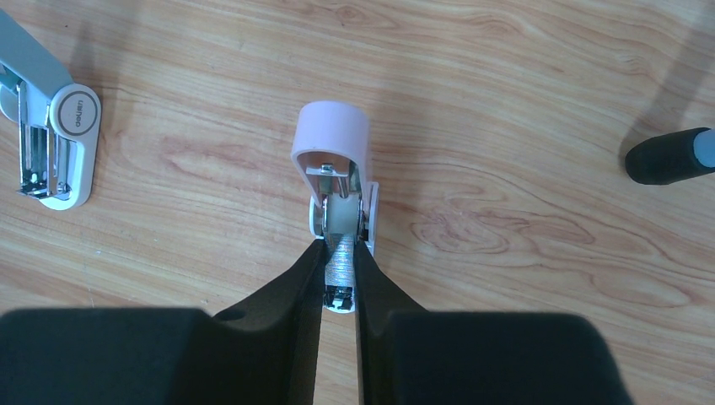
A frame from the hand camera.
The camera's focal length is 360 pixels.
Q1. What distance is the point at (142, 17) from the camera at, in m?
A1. 0.169 m from the camera.

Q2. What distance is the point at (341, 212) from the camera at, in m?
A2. 0.151 m from the camera.

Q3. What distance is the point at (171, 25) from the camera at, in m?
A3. 0.168 m from the camera.

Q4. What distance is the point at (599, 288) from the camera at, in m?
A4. 0.168 m from the camera.

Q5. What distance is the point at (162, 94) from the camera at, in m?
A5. 0.175 m from the camera.

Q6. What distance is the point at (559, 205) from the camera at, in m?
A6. 0.163 m from the camera.

